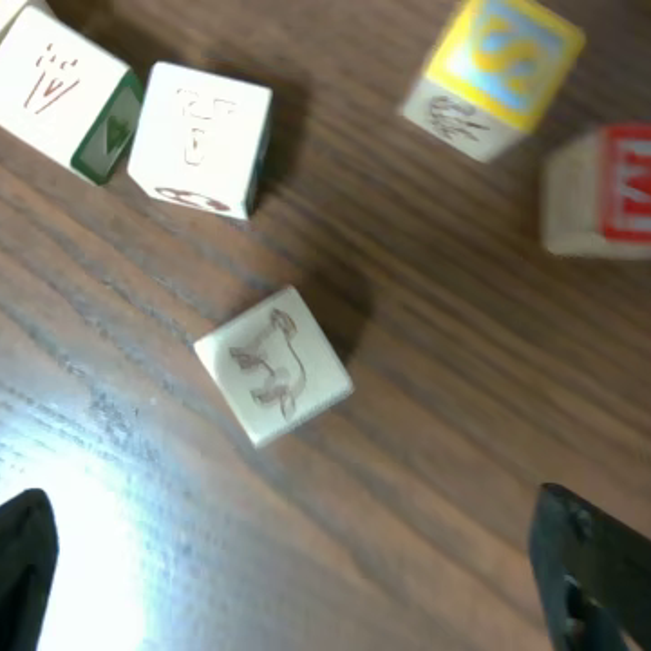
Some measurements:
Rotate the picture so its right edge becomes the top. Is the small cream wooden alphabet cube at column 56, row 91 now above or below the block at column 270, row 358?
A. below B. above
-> A. below
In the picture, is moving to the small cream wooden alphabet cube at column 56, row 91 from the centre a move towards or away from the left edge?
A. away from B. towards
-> B. towards
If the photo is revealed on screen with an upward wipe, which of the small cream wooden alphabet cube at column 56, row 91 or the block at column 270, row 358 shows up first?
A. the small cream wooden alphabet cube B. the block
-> B. the block
